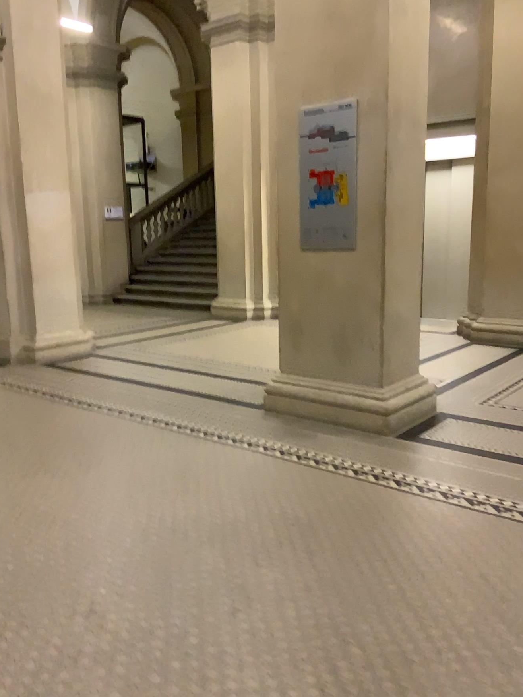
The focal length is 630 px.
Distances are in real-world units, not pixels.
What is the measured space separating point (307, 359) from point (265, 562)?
2051 mm

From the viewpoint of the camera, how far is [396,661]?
1.96 m

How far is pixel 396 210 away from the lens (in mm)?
4051

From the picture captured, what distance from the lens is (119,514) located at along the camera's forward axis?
3.01m

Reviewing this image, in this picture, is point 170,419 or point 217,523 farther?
point 170,419

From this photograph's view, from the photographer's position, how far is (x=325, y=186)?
4.13 metres

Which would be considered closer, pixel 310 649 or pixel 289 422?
pixel 310 649

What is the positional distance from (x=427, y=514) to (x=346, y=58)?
8.94 feet

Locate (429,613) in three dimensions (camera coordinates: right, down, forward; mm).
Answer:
(576, 906, 2193)

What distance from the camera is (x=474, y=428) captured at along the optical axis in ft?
13.9

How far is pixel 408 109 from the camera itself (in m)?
3.99

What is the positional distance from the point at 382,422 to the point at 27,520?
7.35ft

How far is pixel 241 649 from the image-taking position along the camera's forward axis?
2.03 metres

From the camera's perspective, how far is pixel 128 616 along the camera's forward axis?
2212mm

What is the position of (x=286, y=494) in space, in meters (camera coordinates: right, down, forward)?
(0.13, 0.74, 3.22)

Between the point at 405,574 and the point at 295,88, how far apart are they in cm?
312

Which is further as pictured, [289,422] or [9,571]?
[289,422]

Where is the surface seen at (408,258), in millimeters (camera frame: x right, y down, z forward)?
(955, -584, 4114)

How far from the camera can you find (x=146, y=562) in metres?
2.57

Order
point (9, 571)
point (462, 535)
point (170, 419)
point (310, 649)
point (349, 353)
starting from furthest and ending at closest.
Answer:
point (170, 419), point (349, 353), point (462, 535), point (9, 571), point (310, 649)

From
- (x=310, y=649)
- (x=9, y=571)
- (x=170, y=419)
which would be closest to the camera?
(x=310, y=649)

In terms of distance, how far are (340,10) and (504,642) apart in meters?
3.50

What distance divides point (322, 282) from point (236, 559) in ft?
7.11
